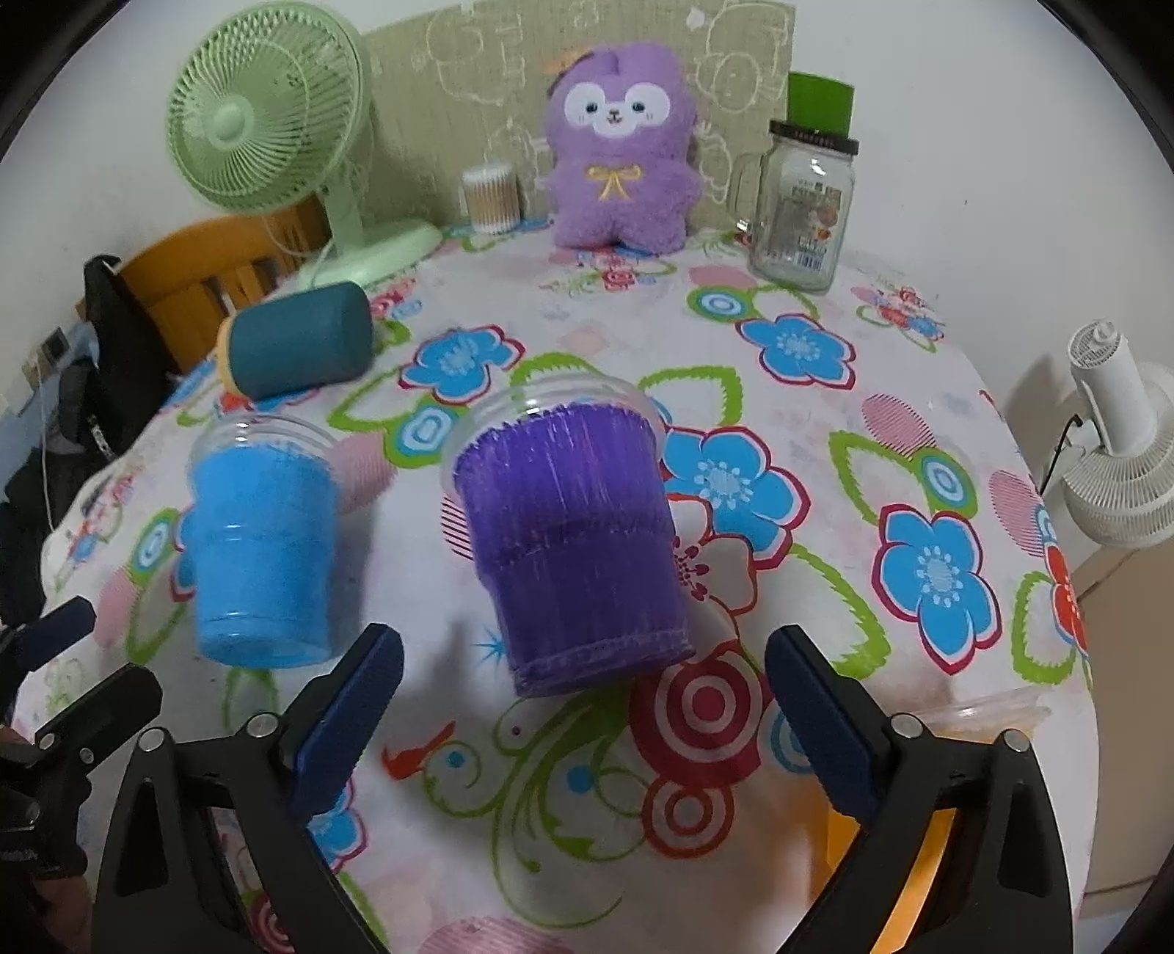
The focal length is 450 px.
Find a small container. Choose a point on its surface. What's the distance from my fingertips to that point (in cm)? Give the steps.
Where the fingertips would meet: at (587, 626), depth ≈ 12.9 cm
Small container: at (552, 468), depth ≈ 11.8 cm
Forward = object depth - fingertip depth = 11.8 - 12.9 = -1.1 cm
Right of the fingertips ≈ -0.9 cm
Down from the fingertips ≈ -4.5 cm
Straight-line distance = √(forward² + right² + down²) = √((-1.1)² + (-0.9)² + (-4.5)²) = 4.7 cm
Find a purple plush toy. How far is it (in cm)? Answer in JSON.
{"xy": [621, 114], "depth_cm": 27.1}
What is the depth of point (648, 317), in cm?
28.2
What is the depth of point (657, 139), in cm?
28.1
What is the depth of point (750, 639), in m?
0.149
